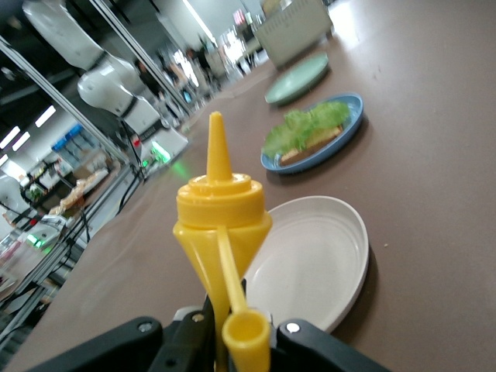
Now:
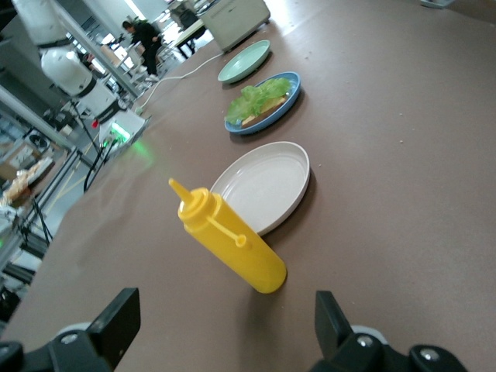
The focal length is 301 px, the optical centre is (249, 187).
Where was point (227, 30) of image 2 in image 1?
[282, 46]
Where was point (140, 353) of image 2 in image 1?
out of view
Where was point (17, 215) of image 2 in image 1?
[65, 225]
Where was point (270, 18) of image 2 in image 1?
[334, 32]
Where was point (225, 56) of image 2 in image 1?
[279, 74]
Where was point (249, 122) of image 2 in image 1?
[290, 159]
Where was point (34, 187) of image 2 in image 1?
[88, 197]
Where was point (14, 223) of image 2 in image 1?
[61, 233]
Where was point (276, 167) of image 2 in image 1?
[317, 234]
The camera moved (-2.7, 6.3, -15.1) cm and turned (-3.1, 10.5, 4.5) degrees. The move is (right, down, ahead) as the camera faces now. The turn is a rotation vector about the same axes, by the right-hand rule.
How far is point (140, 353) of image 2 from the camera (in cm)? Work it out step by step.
Same point in image 1: out of view, so can't triangulate
Estimated depth ≈ 40.9 cm
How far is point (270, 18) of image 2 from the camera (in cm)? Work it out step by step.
Same point in image 1: (334, 32)
Lens distortion: small
Without the rotation = (334, 32) rotated by (3.1, -10.5, -4.5) degrees = (266, 12)
Parallax in y = 12 - 18 = -6 px, too small to triangulate
Estimated depth ≈ 123.7 cm
